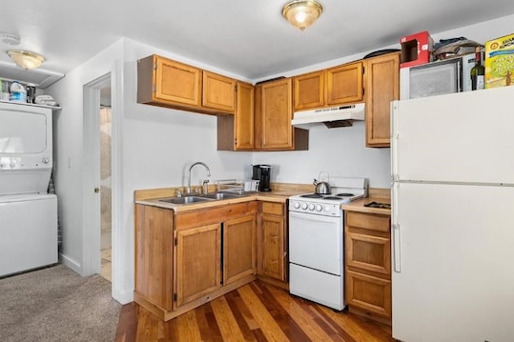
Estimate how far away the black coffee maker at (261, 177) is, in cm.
368.8
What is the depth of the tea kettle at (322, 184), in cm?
312.7
